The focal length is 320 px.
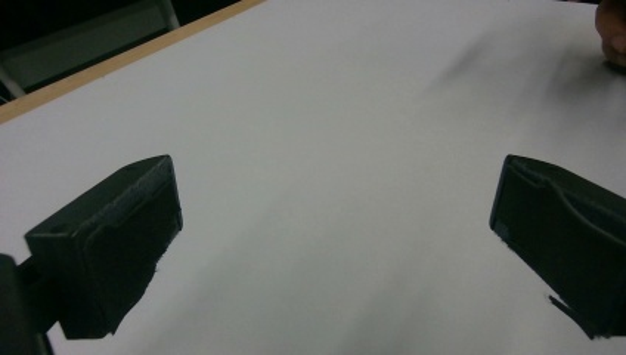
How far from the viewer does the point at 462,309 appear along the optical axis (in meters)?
0.150

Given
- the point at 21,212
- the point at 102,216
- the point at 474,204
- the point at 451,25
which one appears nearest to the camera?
the point at 102,216

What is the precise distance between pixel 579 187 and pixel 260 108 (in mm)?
259

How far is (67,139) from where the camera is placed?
0.932 feet

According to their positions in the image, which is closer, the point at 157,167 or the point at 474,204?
the point at 157,167

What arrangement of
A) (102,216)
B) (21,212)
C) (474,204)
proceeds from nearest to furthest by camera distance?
(102,216), (474,204), (21,212)

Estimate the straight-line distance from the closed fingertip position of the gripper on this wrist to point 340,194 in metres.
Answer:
0.098

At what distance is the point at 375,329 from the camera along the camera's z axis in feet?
0.486

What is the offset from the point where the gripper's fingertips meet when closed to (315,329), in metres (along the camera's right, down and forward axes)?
(-0.009, 0.069, 0.039)

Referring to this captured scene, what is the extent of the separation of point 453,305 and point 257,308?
0.095 metres

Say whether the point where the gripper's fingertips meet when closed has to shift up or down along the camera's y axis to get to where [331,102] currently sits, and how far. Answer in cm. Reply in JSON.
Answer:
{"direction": "up", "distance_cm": 6.9}

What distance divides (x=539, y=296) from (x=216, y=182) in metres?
0.199

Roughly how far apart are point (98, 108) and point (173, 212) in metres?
0.305

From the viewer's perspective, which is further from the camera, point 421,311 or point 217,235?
point 217,235

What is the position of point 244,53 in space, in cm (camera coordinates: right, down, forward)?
(-8.1, -14.6, 37.9)

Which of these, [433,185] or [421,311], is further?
[433,185]

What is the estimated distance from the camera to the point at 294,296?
0.163 m

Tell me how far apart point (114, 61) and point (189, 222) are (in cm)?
36.7

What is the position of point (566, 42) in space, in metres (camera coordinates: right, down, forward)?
(0.259, -0.139, 0.325)

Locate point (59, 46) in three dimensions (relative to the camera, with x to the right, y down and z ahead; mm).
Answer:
(-1090, -564, 1368)

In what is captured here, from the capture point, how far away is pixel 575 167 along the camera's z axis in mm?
206

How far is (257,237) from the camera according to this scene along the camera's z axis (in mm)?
191

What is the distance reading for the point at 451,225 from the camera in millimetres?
184

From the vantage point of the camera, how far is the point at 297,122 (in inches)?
10.66

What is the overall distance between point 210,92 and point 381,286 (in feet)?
0.831

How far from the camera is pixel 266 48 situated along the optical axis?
15.14 inches

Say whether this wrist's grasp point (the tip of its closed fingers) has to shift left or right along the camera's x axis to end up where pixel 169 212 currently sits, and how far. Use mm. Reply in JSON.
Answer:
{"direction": "left", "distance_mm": 46}
